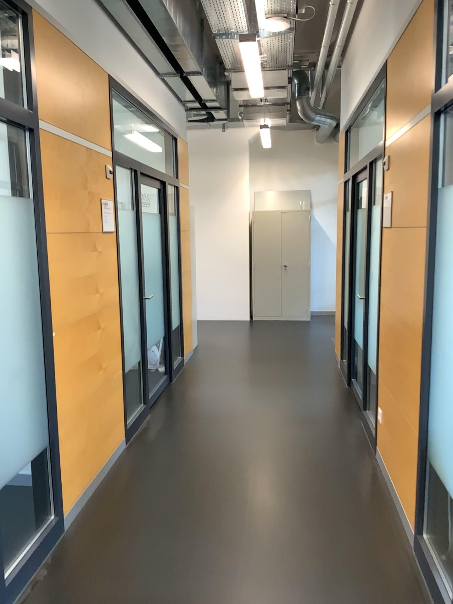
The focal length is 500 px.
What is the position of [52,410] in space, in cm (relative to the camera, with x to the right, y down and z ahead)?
(-88, 58, 253)

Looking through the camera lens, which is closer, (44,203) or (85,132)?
(44,203)

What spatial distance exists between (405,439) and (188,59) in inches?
140

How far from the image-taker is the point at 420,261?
2.33m

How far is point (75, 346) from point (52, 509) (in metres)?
0.85

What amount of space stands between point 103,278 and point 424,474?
2.18m

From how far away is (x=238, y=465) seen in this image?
336cm

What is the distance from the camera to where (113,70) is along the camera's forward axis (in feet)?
11.8

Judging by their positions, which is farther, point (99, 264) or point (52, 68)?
point (99, 264)

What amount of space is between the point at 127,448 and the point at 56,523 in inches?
41.8

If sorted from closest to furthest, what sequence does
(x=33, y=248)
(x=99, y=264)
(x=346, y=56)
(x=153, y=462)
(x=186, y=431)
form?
(x=33, y=248), (x=99, y=264), (x=153, y=462), (x=186, y=431), (x=346, y=56)

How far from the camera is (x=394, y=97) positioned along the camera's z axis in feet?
9.38

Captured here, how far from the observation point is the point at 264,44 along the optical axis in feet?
14.6

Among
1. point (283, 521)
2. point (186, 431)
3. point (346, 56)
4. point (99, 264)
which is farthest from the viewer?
point (346, 56)

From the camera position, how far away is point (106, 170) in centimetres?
328

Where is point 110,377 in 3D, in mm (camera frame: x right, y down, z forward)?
(-768, 550, 3363)

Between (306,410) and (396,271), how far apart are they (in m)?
1.91

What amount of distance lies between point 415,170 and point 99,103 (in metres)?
1.99

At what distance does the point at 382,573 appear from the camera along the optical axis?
90.3 inches

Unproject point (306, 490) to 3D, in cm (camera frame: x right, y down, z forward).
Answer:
(49, 117, 301)

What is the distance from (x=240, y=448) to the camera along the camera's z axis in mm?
3611

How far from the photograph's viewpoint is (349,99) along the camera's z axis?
185 inches

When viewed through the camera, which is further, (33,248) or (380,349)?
(380,349)
